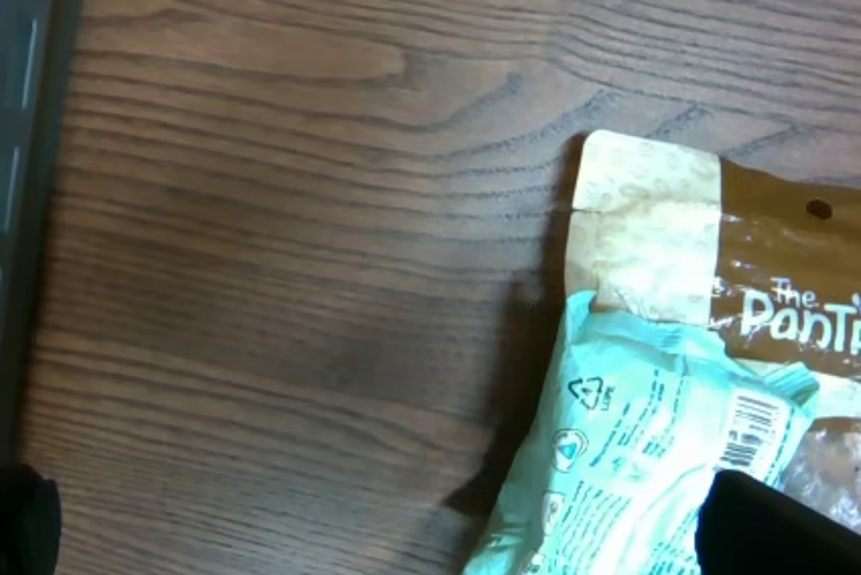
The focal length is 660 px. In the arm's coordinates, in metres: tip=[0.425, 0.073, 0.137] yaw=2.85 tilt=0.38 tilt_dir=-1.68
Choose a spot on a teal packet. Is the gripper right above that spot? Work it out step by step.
Teal packet: pixel (656, 413)
Spot straight below the gripper: (388, 330)
Error right in the image ≈ 0.076 m
Error up in the image ≈ -0.012 m
Image right, in the arm's axes = (cos(yaw), sin(yaw)) = (cos(2.85), sin(2.85)) = (-0.958, 0.287)
Image up, in the arm's axes = (-sin(yaw), cos(yaw)) = (-0.287, -0.958)
Move = error right · image right + error up · image up = 0.076 · (-0.958, 0.287) + (-0.012) · (-0.287, -0.958) = (-0.069, 0.033) m
Goal = tip + move = (0.425, 0.073) + (-0.069, 0.033) = (0.356, 0.106) m
Distance to move = √((-0.069)² + 0.033²) = 0.076 m
Lined up (within 0.02 m)? 0.076 ≥ 0.02, so no
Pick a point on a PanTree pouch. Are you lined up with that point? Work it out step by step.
PanTree pouch: pixel (841, 279)
Spot straight below the gripper: (388, 330)
Error right in the image ≈ 0.136 m
Error up in the image ≈ 0.024 m
Image right, in the arm's axes = (cos(yaw), sin(yaw)) = (cos(2.85), sin(2.85)) = (-0.958, 0.287)
Image up, in the arm's axes = (-sin(yaw), cos(yaw)) = (-0.287, -0.958)
Move = error right · image right + error up · image up = 0.136 · (-0.958, 0.287) + 0.024 · (-0.287, -0.958) = (-0.137, 0.016) m
Goal = tip + move = (0.425, 0.073) + (-0.137, 0.016) = (0.288, 0.089) m
Distance to move = √((-0.137)² + 0.016²) = 0.138 m
Lined up (within 0.02 m)? 0.138 ≥ 0.02, so no
